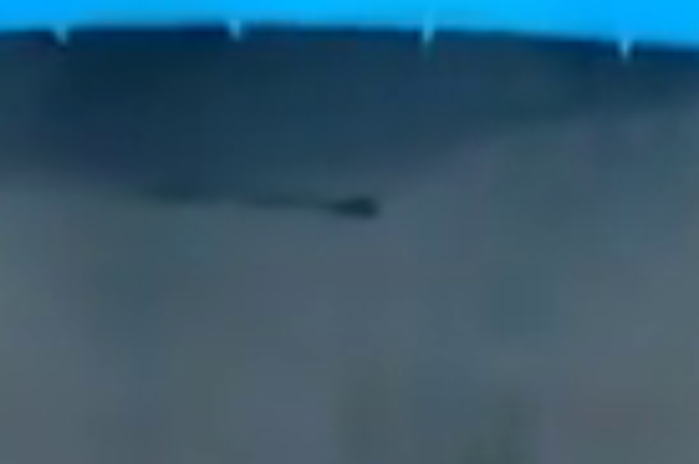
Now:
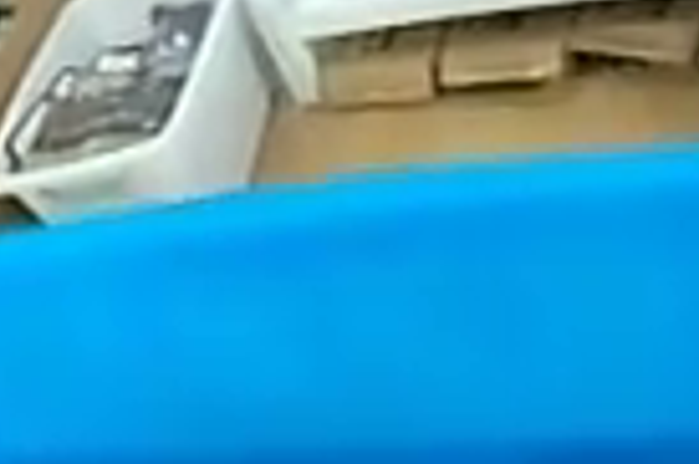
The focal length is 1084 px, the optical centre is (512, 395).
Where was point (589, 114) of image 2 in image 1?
out of view
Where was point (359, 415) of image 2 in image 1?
out of view
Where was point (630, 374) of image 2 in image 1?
out of view
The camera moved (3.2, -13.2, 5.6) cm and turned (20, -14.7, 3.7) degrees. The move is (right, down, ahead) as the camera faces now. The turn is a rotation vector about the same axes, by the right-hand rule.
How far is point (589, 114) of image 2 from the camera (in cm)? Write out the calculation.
In image 1: out of view, so can't triangulate
Estimated depth ~ 131.9 cm
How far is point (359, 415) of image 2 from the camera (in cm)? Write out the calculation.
In image 1: out of view, so can't triangulate
Estimated depth ~ 20.9 cm
